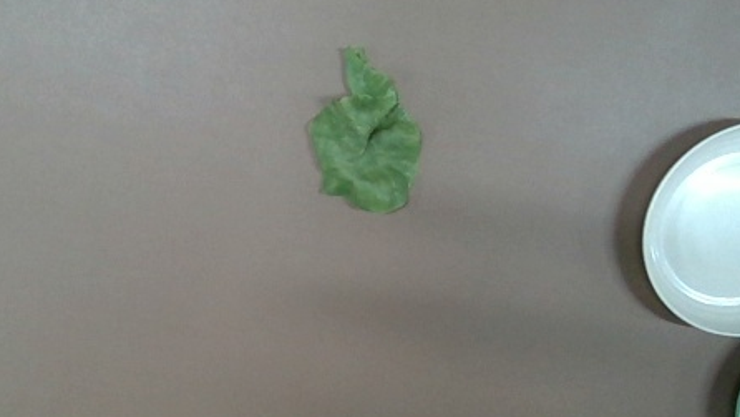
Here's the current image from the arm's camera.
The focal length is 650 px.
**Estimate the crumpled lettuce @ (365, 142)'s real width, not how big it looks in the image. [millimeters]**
Looks like 97 millimeters.

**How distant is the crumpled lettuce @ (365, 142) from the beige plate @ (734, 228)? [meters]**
Roughly 0.349 meters.

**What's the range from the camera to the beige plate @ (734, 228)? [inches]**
23.1 inches, roughly.

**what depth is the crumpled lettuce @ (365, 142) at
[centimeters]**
About 57.4 centimeters from the camera.

